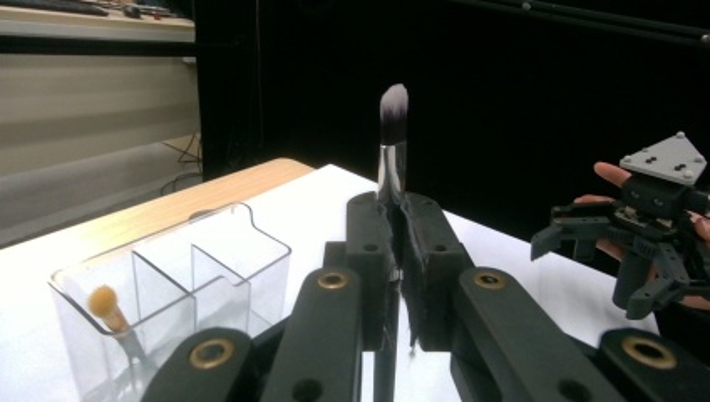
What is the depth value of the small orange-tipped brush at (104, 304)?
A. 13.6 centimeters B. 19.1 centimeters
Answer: A
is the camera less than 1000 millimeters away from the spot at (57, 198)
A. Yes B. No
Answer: B
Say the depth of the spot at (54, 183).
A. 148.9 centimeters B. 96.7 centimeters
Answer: A
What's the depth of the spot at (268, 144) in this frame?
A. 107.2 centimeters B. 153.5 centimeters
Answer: B
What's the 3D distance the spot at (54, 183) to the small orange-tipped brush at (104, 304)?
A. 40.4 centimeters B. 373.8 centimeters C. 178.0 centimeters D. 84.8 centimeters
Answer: C
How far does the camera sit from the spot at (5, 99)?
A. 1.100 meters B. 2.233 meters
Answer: A
